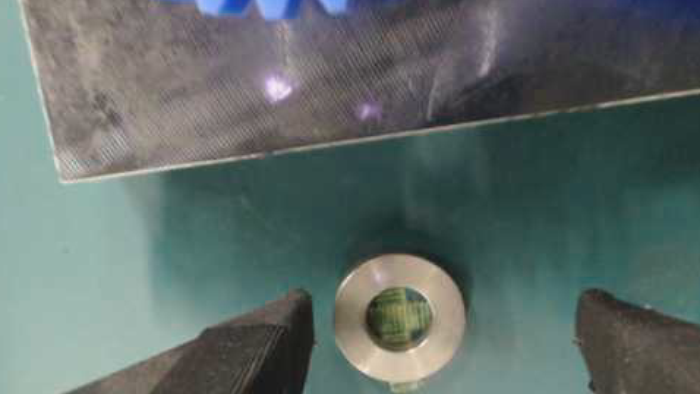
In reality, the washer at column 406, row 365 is 0.9 inches wide.
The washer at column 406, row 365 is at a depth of 6.7 inches.
